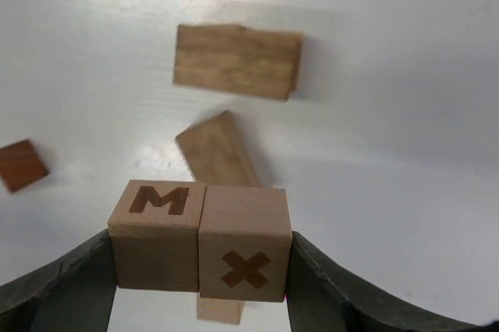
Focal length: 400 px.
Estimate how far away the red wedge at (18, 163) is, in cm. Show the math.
Real size ≈ 2.9 cm
Edges: (8, 145), (29, 184)
Apparent size = √((29 − 8)² + (184 − 145)²) = 44 px
Depth = focal length × real size ÷ apparent size = 400 × 2.9 ÷ 44 = 26.4 cm
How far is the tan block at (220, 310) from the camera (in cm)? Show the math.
Real size ≈ 3.0 cm
Edges: (196, 308), (241, 313)
Apparent size = √((241 − 196)² + (313 − 308)²) = 45 px
Depth = focal length × real size ÷ apparent size = 400 × 3.0 ÷ 45 = 26.7 cm
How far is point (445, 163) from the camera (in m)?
0.233
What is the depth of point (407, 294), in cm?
26.6
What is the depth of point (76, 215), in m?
0.299
